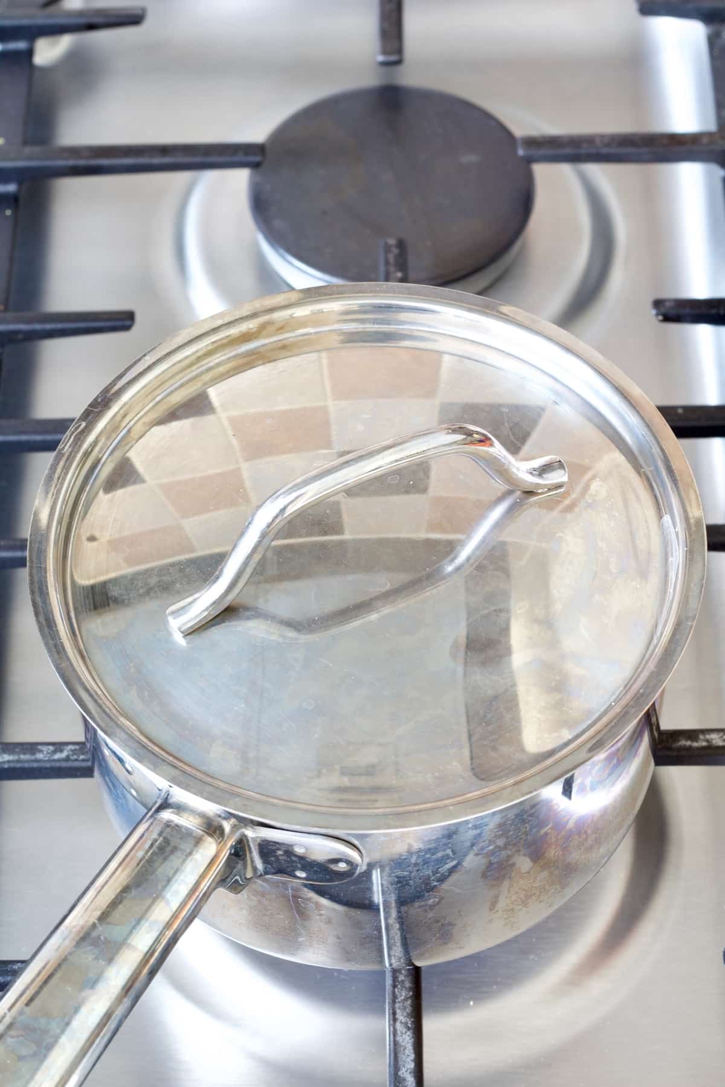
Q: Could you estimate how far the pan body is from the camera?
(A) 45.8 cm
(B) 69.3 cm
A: A
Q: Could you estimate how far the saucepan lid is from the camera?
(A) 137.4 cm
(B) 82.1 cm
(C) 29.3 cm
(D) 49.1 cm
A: D
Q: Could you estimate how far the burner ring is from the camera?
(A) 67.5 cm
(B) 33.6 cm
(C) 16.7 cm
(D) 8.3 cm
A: A
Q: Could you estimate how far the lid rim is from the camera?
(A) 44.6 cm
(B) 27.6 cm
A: A
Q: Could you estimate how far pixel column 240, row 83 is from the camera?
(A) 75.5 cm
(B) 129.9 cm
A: A
